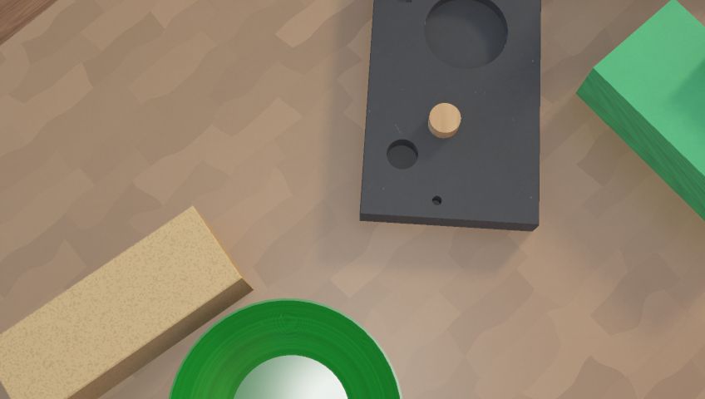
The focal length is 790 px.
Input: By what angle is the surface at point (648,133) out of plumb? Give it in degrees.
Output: 0 degrees.
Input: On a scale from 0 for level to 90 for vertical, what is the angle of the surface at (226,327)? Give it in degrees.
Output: 58 degrees.
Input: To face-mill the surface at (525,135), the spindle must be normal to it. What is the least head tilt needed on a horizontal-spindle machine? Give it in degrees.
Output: 90 degrees.
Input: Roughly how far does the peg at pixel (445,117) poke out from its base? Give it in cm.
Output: 1 cm.
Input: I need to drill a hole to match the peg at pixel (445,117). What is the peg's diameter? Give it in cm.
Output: 2 cm.
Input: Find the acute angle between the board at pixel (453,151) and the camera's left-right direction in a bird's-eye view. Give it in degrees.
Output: 86 degrees.
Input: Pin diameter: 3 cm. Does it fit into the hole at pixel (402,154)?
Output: No.
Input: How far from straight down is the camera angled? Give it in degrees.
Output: 14 degrees.
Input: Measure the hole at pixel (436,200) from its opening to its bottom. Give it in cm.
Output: 1 cm.
